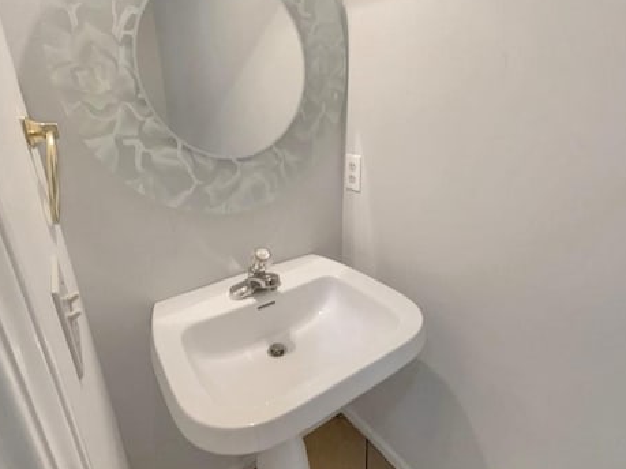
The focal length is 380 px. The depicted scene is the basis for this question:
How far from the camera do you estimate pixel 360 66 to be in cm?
108

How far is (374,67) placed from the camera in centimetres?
104

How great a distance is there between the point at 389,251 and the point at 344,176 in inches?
11.1

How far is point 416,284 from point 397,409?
0.51 metres

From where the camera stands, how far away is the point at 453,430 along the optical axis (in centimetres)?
116

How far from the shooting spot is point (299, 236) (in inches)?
47.9

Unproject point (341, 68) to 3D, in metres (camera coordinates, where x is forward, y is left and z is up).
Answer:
(1.10, -0.08, 0.49)

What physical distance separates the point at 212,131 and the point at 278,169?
0.22 meters

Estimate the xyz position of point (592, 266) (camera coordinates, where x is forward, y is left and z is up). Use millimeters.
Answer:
(740, -533, -60)

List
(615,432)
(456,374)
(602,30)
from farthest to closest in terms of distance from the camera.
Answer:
(456,374), (615,432), (602,30)

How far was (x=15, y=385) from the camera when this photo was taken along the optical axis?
26 centimetres

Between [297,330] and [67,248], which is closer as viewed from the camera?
[67,248]

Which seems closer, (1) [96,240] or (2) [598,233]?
(2) [598,233]

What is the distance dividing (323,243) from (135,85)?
0.73m

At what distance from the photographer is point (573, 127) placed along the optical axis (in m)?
0.70

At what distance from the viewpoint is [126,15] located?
2.55 feet

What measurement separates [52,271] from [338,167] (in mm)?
854

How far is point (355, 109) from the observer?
1138 millimetres

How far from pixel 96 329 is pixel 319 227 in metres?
0.69

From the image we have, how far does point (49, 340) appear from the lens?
0.40 m

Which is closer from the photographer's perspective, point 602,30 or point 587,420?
point 602,30

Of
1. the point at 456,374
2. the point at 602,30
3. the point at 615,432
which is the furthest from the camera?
the point at 456,374

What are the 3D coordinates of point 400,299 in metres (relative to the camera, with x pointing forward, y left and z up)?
(1.02, -0.23, -0.17)
